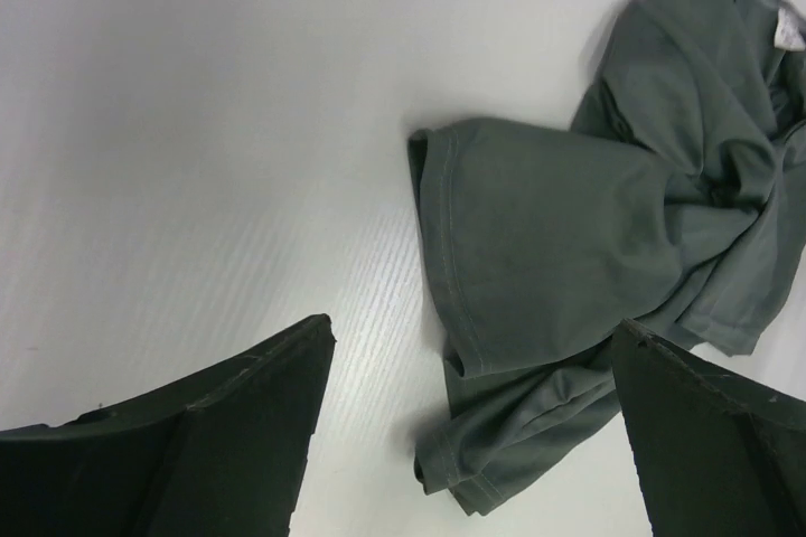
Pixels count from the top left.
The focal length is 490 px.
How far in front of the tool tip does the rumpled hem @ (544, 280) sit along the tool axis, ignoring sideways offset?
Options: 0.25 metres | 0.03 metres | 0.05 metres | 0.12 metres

0.12 metres

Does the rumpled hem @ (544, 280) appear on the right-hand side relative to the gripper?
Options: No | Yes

Yes

